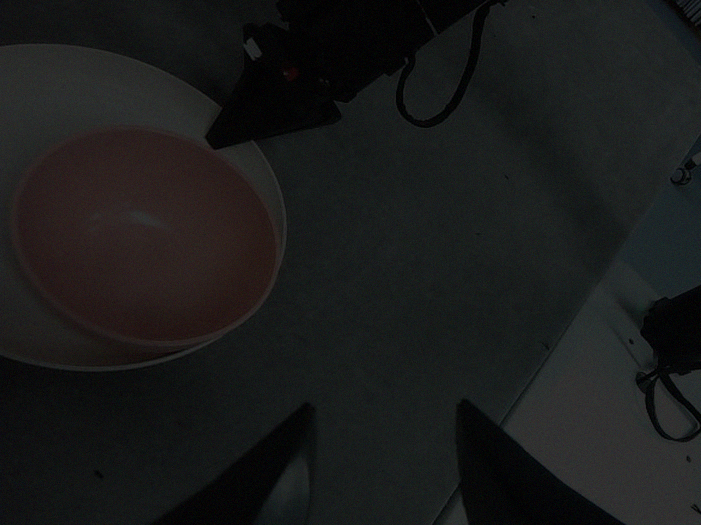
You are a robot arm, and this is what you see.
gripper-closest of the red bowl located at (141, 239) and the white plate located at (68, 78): The red bowl
